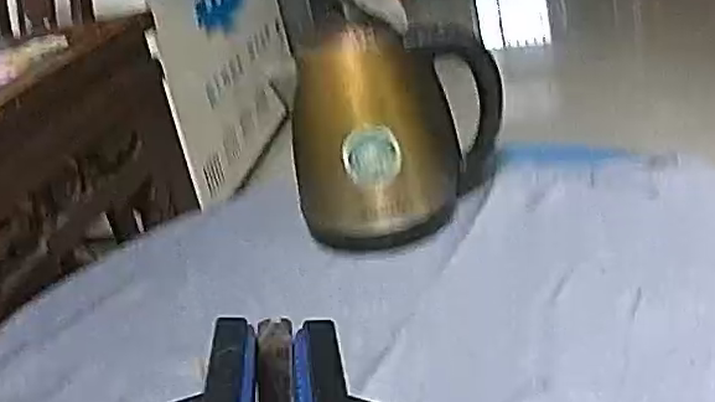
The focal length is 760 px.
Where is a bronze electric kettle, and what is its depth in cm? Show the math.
Pixel: (378, 164)
Endpoints: (397, 32), (397, 245)
Span in pixels = 245 − 32 = 213 px
Actual span ≈ 20.2 cm
Distance = focal length × actual span ÷ span in pixels = 760 × 20.2 ÷ 213 = 72.1 cm
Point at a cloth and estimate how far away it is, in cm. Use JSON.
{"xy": [620, 343], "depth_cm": 51.8}
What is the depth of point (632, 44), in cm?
281.9
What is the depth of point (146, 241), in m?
0.87
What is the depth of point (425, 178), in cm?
71.5
